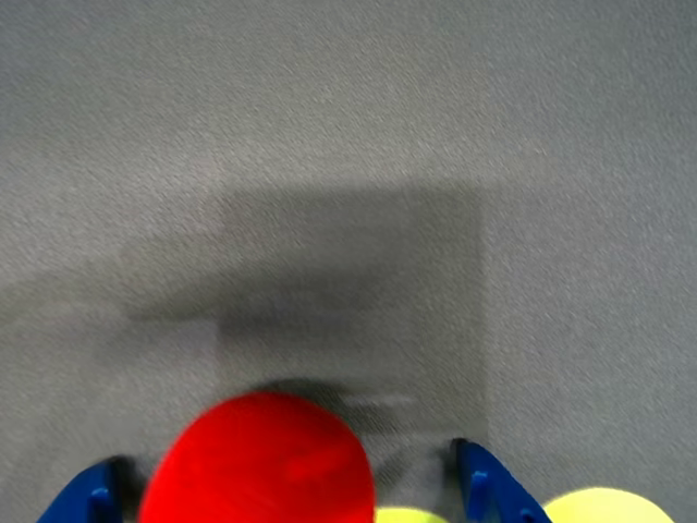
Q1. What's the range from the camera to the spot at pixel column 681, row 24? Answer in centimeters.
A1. about 12.2 cm

